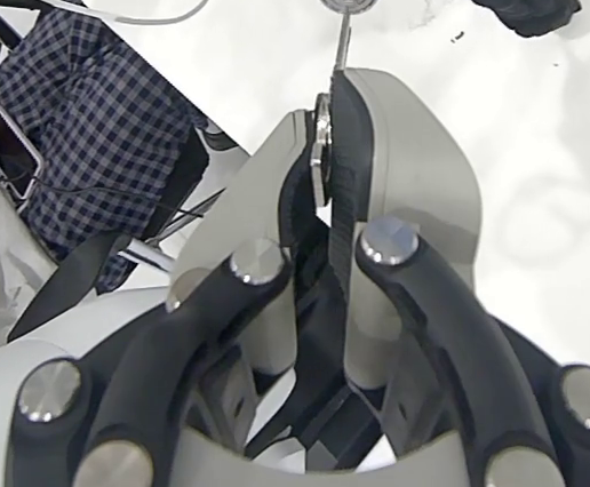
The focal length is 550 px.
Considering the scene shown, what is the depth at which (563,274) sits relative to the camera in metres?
0.413

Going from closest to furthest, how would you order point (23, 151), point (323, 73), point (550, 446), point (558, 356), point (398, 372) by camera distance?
point (550, 446) < point (398, 372) < point (558, 356) < point (323, 73) < point (23, 151)

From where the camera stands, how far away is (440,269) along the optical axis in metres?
0.083

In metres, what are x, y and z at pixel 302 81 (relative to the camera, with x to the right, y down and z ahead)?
(0.001, -0.150, 0.499)

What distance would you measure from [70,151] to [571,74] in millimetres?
656

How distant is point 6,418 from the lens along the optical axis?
376 millimetres

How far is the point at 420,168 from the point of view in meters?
0.096

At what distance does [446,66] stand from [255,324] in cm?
38.9

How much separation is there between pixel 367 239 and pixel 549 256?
0.375 metres

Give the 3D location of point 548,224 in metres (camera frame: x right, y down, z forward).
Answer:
(0.189, -0.012, 0.409)

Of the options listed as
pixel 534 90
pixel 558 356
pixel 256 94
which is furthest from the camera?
pixel 256 94

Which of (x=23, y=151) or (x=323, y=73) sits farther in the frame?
(x=23, y=151)

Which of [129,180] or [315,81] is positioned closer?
[315,81]

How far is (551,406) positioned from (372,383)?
0.036 m

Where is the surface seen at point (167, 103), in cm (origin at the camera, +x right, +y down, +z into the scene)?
(-17.7, -18.5, 72.1)

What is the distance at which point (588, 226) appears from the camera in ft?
1.289

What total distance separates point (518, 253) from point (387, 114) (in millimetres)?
361

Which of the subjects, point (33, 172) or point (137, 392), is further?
point (33, 172)

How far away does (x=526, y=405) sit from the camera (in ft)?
0.223

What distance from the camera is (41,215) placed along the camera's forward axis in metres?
0.818

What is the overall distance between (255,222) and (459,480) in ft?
0.163

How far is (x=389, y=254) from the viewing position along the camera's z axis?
0.085 m

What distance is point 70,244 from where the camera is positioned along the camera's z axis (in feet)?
2.721
